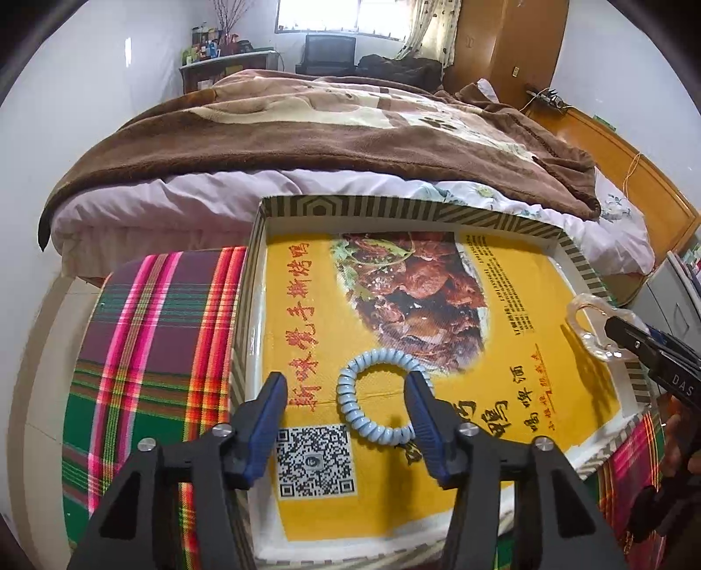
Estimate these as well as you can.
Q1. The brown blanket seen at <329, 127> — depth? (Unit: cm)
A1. The camera is 51.3 cm from the brown blanket seen at <329, 127>.

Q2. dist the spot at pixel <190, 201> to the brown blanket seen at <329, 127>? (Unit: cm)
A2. Looks like 36.6 cm.

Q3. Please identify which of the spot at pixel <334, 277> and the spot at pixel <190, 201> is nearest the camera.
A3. That would be the spot at pixel <334, 277>.

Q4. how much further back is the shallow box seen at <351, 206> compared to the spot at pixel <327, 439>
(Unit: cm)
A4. My estimate is 8.0 cm.

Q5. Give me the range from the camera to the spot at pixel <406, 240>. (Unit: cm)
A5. The camera is 22.4 cm from the spot at pixel <406, 240>.

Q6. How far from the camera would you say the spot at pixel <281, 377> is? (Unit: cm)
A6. 11.3 cm, roughly.

